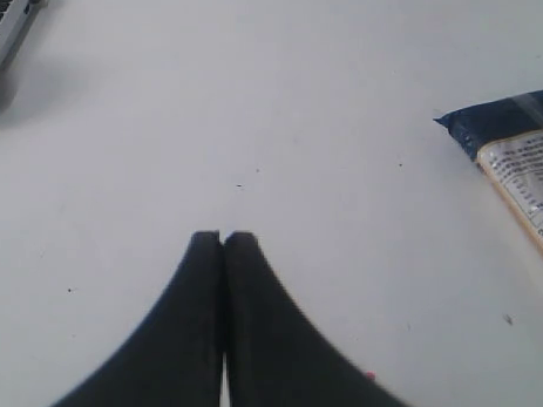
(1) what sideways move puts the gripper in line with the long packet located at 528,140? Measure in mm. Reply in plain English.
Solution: The sideways correction needed to align the end effector with the long packet located at 528,140 is 156 mm to the right.
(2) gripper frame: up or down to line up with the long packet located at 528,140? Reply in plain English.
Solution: To aim directly at the long packet located at 528,140, the end effector must shift, in its own frame, down.
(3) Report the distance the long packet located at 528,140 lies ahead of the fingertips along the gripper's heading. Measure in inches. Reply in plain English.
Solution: Measured along the approach axis, the fingertips are short of the long packet located at 528,140 by 6.7 in.
